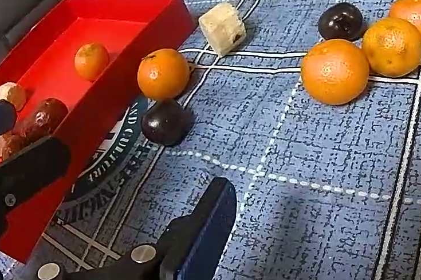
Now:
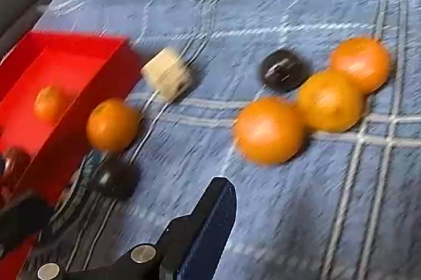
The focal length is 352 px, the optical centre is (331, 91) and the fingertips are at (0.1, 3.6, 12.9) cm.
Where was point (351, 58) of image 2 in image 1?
[410, 9]
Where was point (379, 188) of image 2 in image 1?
out of view
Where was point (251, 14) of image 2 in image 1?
out of view
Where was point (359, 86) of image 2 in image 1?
[420, 34]
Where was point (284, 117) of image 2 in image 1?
[353, 57]
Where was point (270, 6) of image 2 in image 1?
out of view
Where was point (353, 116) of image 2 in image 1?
[415, 61]
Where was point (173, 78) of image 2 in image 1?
[230, 29]
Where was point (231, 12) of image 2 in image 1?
out of view
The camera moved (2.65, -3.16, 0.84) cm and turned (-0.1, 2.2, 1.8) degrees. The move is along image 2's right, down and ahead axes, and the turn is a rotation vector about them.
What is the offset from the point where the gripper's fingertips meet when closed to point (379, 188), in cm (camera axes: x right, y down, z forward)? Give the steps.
In image 1: out of view, so can't triangulate
Estimated depth ≈ 16.2 cm
Right of the camera ≈ 2.3 cm
Down from the camera ≈ 4.6 cm
Offset = (right, down, depth) − fingertips = (2.3, 4.6, 16.2) − (0.1, 3.6, 12.9) = (2.2, 1.0, 3.3) cm
Would the fingertips close on that exact spot? no
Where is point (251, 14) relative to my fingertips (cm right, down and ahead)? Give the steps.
In image 1: out of view, so can't triangulate
Estimated depth ≈ 26.6 cm
Right of the camera ≈ -6.3 cm
Down from the camera ≈ -6.1 cm
Offset = (right, down, depth) − fingertips = (-6.3, -6.1, 26.6) − (0.1, 3.6, 12.9) = (-6.4, -9.7, 13.7) cm
Would the fingertips close on that exact spot? no
